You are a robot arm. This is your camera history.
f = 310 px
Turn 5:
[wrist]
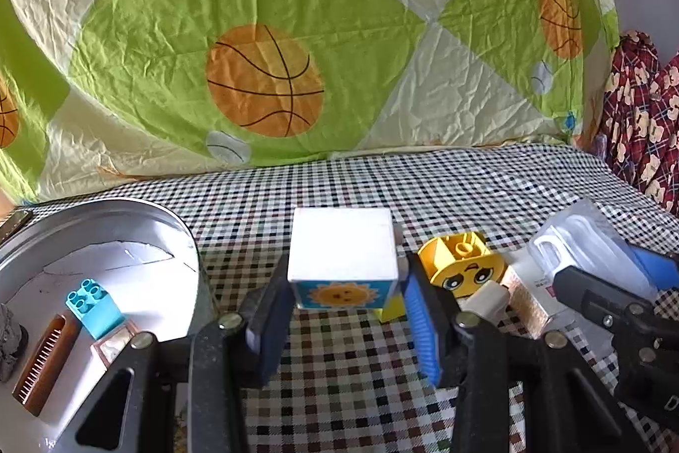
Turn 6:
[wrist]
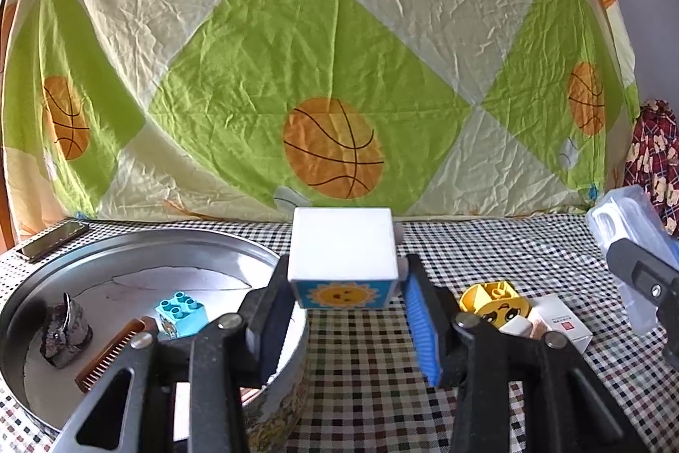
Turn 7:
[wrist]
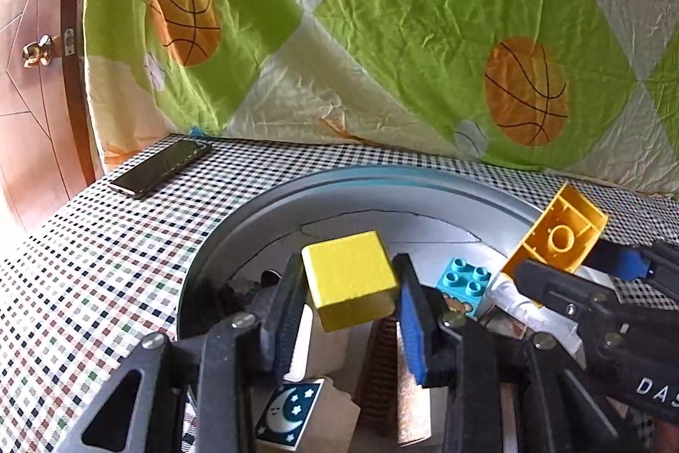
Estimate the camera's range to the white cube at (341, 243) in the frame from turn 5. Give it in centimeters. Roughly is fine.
roughly 11 centimetres
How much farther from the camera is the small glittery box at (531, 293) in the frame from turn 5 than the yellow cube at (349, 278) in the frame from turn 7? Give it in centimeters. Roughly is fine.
8 centimetres
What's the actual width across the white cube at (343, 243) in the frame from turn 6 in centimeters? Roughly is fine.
roughly 4 centimetres
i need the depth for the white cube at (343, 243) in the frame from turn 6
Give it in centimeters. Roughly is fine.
roughly 11 centimetres
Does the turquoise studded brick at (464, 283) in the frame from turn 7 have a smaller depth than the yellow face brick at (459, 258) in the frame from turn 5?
yep
